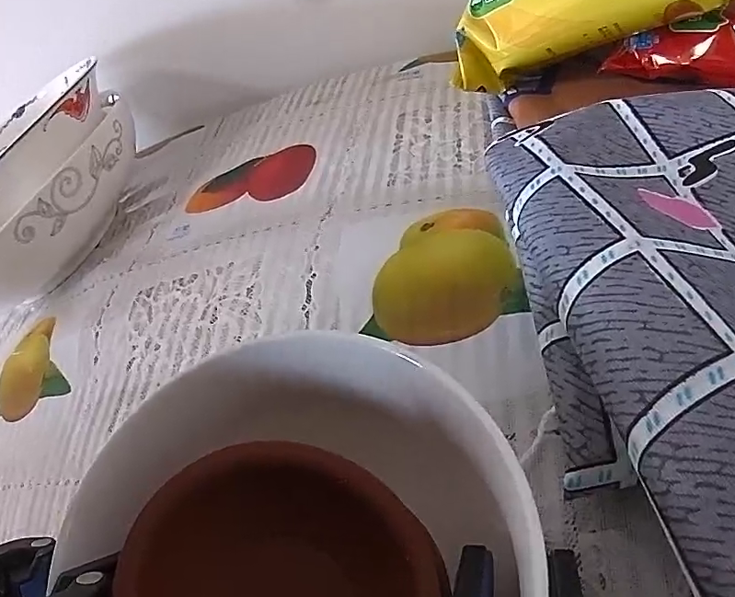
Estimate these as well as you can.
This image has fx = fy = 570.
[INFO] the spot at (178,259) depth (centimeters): 29
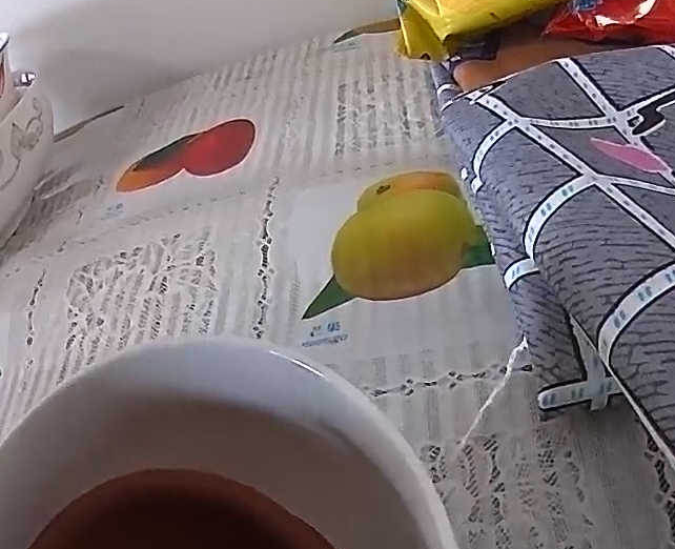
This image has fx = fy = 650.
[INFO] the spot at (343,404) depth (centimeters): 12
